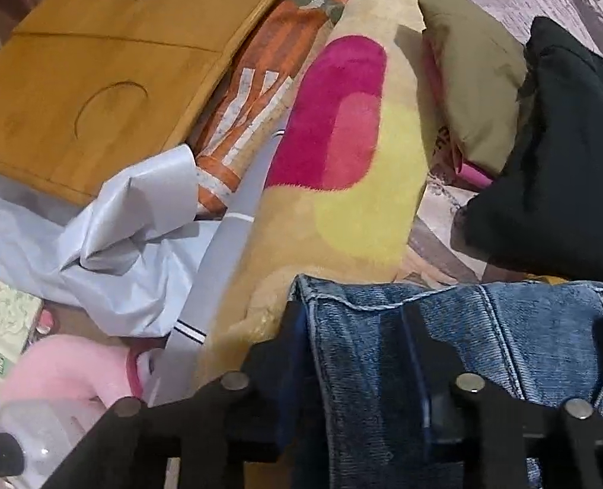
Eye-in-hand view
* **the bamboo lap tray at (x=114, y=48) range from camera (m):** 0.275
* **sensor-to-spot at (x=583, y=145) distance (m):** 0.150
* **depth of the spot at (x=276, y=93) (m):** 0.309
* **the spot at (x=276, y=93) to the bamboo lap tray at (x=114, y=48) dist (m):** 0.168
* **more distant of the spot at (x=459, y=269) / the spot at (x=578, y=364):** spot at (x=459, y=269)
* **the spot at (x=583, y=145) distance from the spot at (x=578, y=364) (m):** 0.126
